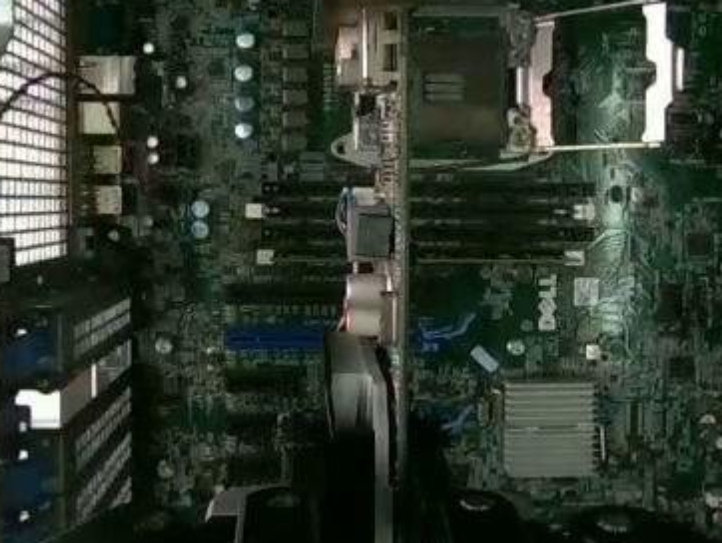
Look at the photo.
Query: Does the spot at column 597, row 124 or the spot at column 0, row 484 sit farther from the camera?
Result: the spot at column 597, row 124
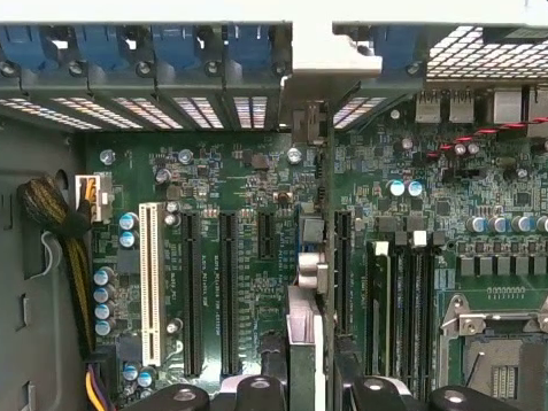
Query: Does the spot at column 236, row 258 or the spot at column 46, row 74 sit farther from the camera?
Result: the spot at column 236, row 258
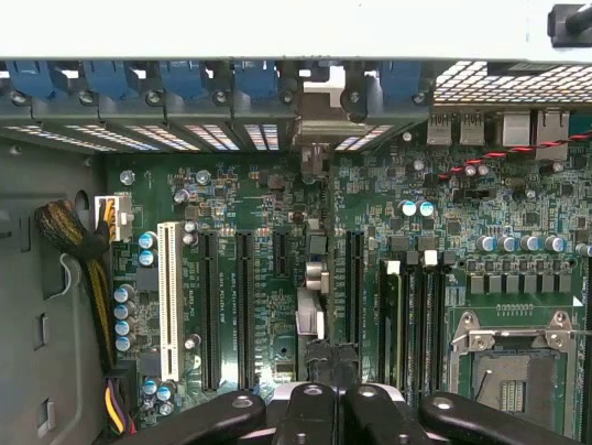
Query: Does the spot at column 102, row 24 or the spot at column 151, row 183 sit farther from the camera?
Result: the spot at column 151, row 183
